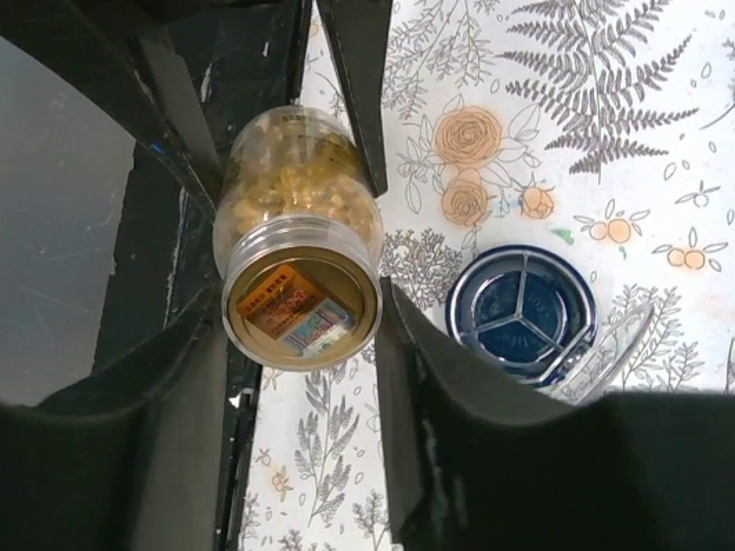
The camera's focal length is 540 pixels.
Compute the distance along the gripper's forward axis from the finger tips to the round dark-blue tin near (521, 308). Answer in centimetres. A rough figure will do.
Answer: 7 centimetres.
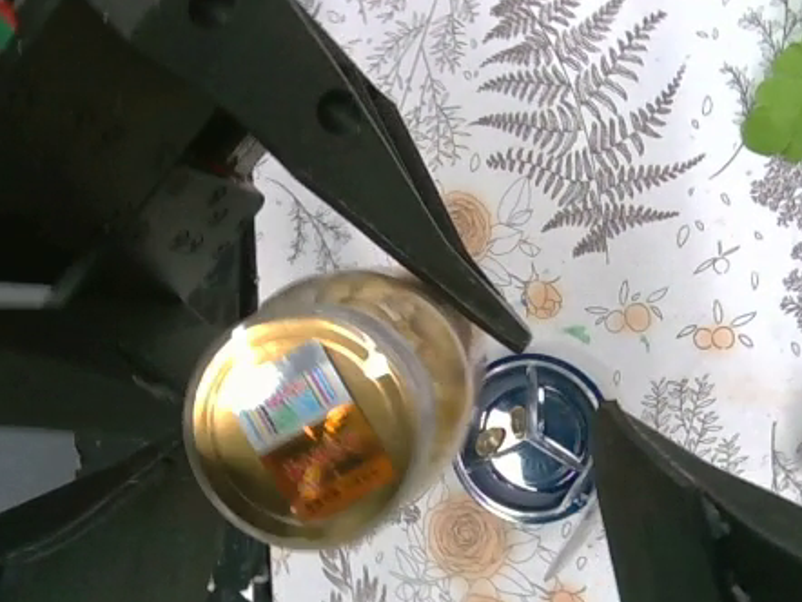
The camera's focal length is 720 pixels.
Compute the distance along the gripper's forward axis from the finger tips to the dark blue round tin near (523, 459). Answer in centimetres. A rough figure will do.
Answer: 8 centimetres.
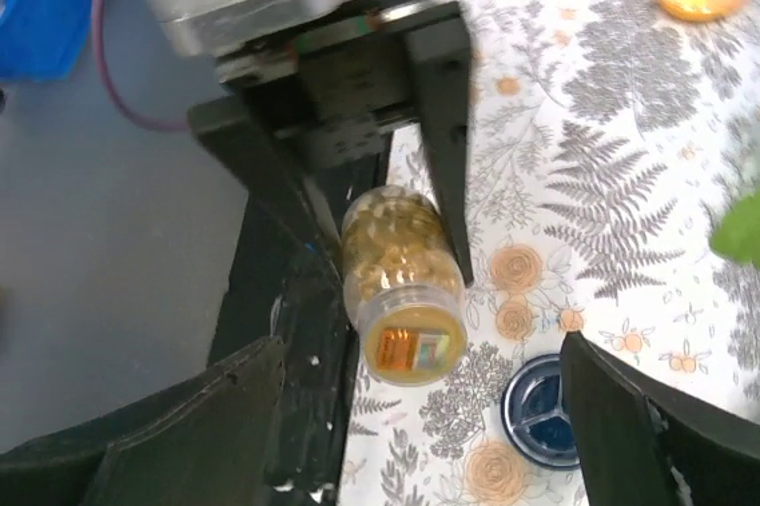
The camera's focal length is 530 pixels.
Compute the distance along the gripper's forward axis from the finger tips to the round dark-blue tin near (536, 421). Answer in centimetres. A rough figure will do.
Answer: 7 centimetres.
